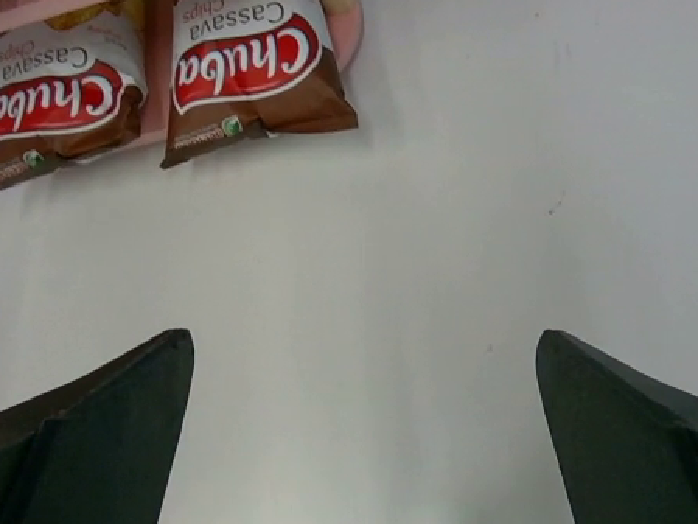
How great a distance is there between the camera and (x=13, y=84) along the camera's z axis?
0.532 metres

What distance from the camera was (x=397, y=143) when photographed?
53.8 cm

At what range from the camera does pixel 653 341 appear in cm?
43.1

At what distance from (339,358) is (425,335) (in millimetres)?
71

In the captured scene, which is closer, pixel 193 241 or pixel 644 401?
pixel 644 401

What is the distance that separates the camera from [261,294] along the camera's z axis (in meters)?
0.523

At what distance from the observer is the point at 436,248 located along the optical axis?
0.497 metres

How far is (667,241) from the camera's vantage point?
1.480ft

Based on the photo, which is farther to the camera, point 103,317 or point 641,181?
point 103,317

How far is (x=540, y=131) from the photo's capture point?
0.508 meters

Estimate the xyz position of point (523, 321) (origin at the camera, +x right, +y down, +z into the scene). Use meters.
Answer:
(0.133, 0.045, 0.459)

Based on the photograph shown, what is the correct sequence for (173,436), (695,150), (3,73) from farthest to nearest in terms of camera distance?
(3,73), (695,150), (173,436)

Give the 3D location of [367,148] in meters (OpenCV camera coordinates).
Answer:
(0.017, -0.101, 0.544)

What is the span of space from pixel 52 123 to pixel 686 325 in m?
0.528

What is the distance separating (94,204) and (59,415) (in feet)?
1.816

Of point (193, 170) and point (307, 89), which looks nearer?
point (307, 89)

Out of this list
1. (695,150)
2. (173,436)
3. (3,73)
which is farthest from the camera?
(3,73)

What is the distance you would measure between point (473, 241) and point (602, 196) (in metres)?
0.107

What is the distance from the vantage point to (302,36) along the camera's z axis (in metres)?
0.484

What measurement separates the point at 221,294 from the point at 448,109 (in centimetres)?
25.7

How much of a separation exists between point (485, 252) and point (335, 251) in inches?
4.96

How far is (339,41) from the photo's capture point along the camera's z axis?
1.828 ft

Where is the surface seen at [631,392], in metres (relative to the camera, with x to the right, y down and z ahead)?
(0.047, 0.022, 0.099)
